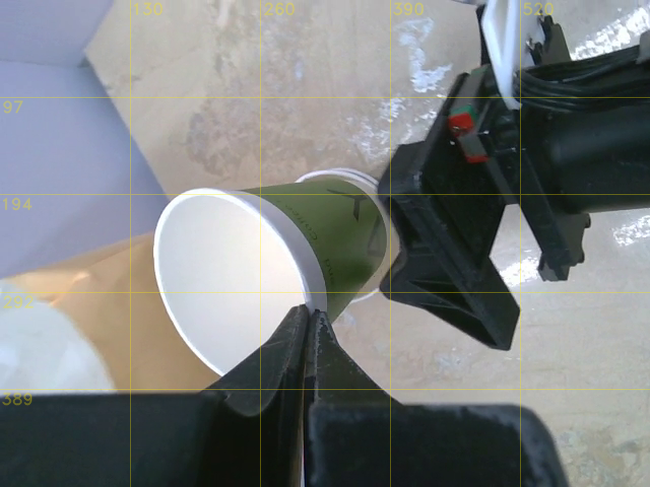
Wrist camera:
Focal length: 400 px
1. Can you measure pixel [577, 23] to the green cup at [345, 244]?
25.0 cm.
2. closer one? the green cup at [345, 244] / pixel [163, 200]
The green cup at [345, 244].
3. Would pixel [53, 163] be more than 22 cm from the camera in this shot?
Yes.
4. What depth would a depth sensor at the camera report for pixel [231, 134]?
43.3 cm.
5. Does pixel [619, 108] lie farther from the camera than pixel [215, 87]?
No.
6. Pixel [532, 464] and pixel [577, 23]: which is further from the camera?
Pixel [577, 23].
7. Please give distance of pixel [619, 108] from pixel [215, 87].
39.1 cm.
